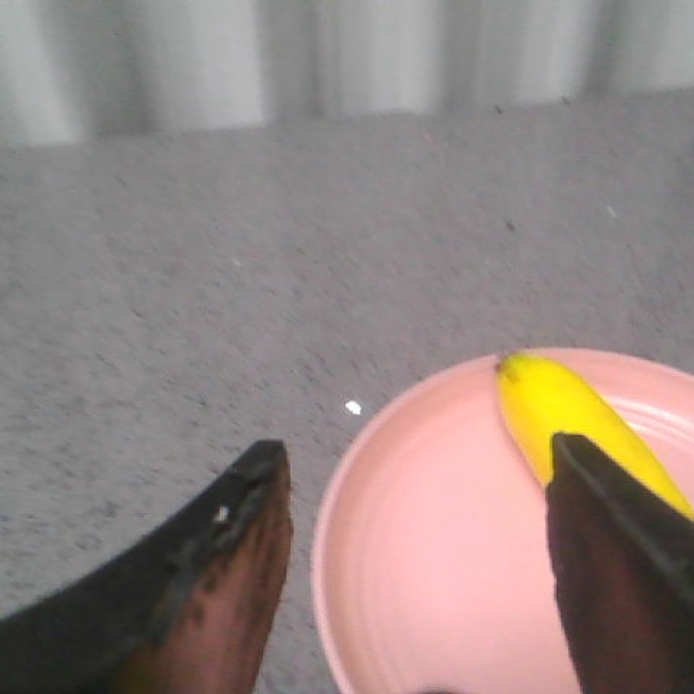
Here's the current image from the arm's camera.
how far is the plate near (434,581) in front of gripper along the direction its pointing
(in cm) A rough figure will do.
12 cm
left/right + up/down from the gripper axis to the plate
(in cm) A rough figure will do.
right by 1 cm, down by 12 cm
